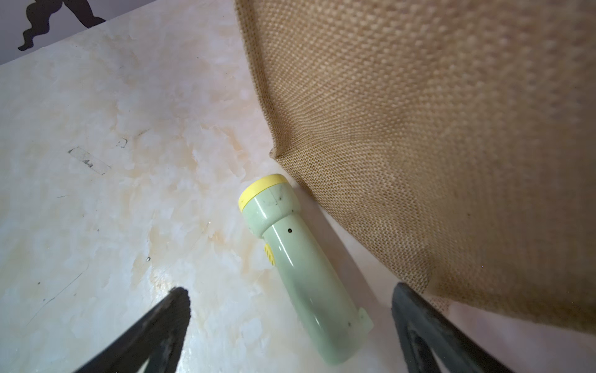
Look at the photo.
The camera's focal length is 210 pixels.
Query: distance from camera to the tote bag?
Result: 8.2 centimeters.
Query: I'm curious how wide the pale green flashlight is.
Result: 3.4 centimeters.
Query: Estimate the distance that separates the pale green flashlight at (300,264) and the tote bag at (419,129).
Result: 10.4 centimeters.
